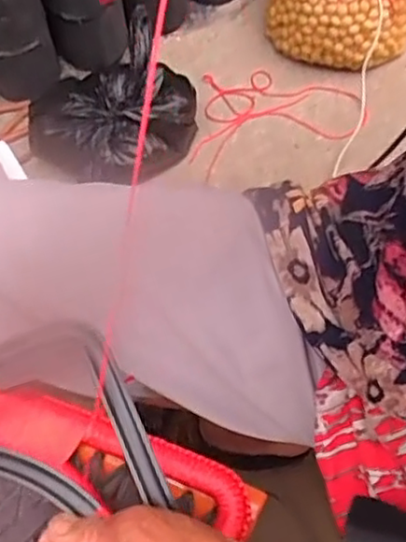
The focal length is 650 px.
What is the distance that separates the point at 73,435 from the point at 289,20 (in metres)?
0.726

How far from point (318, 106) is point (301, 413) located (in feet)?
2.079

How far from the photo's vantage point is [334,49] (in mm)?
947

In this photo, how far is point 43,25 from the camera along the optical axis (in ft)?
2.903

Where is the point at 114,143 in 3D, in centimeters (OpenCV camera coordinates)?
(-11.7, -16.6, 87.3)

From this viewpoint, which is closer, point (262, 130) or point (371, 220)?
point (371, 220)

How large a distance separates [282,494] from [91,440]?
0.343 metres

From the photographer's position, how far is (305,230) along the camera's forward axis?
0.433 m

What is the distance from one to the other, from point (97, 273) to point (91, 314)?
2.6cm

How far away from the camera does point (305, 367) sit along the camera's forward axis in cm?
43.5

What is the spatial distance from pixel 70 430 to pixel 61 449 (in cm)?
1.7

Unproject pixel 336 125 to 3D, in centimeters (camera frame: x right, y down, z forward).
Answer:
(19.2, -20.6, 95.0)

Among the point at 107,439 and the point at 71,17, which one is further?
the point at 71,17

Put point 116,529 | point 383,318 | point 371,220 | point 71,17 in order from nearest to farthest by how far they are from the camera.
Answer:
point 116,529, point 383,318, point 371,220, point 71,17

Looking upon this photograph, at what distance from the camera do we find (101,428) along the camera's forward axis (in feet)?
1.435

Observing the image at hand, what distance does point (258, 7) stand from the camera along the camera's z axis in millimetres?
1059

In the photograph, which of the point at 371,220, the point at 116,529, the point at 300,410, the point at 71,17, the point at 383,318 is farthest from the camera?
the point at 71,17

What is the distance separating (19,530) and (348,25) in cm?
78.6

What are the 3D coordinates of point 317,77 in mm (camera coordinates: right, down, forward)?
(172, -286, 992)

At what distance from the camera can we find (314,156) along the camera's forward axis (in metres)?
0.935

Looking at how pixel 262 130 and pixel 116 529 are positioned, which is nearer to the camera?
pixel 116 529

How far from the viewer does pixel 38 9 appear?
2.808 feet

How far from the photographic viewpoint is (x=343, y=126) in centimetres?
94.7
